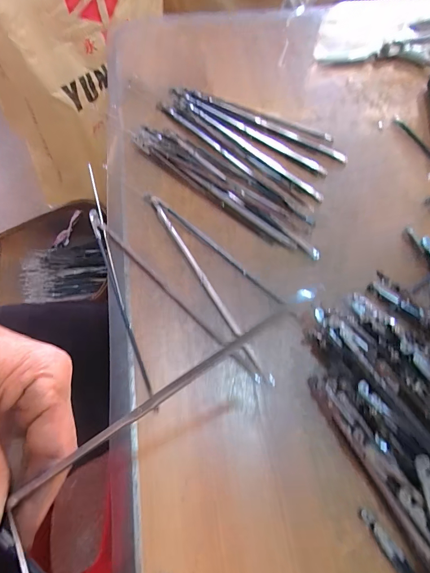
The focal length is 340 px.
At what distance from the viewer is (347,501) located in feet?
0.663

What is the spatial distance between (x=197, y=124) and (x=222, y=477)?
31.0 centimetres

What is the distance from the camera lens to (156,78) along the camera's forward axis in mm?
373

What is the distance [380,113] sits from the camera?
1.228 ft

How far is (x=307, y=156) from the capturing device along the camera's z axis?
336mm

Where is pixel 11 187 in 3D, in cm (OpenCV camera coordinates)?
(-81.0, -39.2, 129.9)

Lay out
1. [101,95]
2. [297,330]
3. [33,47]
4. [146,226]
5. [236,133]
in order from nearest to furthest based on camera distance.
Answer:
[297,330], [146,226], [236,133], [33,47], [101,95]

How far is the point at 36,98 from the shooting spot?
0.638 metres

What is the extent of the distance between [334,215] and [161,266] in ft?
0.520

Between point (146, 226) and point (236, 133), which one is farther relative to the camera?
point (236, 133)

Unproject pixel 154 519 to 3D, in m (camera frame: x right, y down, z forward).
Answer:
(-0.036, 0.136, 0.192)

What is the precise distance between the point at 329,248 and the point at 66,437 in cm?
23.6

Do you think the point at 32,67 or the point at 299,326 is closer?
the point at 299,326

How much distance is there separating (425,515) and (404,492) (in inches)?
0.53

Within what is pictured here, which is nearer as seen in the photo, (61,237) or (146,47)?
(146,47)

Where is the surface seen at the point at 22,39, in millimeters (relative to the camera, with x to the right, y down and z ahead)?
(-307, -393, 530)

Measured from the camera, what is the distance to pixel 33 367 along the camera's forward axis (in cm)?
15.3

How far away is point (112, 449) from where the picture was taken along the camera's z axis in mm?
203

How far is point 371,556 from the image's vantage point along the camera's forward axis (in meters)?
0.188

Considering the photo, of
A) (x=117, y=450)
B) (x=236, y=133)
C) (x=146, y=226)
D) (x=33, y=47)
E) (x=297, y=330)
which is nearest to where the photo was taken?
(x=117, y=450)

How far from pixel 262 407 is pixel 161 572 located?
107 mm

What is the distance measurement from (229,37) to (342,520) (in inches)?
18.63

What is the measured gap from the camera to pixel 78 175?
877 mm
